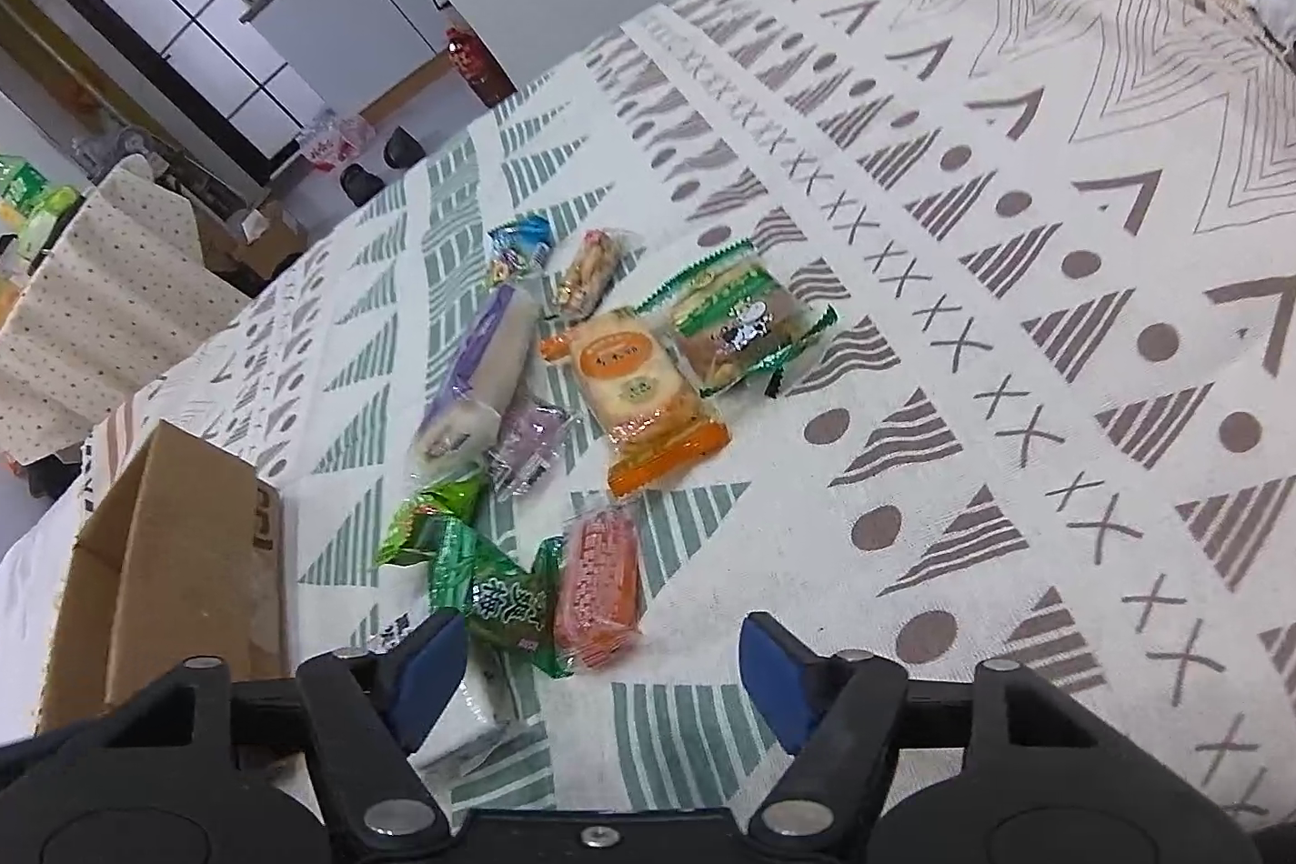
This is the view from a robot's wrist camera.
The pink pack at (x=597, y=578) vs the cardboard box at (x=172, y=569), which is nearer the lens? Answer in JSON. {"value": "pink pack"}
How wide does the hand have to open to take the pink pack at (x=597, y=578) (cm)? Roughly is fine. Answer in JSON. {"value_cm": 3}
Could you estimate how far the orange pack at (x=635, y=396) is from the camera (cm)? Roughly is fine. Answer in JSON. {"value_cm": 26}
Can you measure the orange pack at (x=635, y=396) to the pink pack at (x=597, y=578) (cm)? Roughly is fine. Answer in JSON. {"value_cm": 7}
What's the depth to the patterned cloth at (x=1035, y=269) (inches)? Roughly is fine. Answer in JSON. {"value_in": 8}
